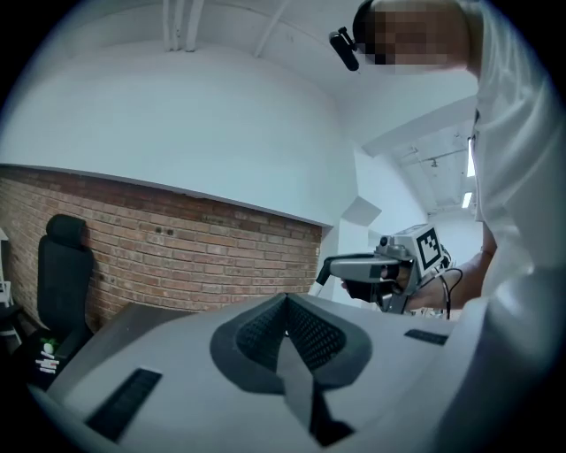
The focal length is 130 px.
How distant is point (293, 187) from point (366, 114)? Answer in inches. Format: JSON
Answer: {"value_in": 42.4}
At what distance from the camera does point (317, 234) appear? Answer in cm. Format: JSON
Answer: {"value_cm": 108.7}
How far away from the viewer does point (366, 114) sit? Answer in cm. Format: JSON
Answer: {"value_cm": 90.9}
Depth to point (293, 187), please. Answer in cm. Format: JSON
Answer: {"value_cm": 84.5}
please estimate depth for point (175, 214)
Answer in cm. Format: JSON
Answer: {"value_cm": 64.1}
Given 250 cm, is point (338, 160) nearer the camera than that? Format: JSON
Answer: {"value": true}
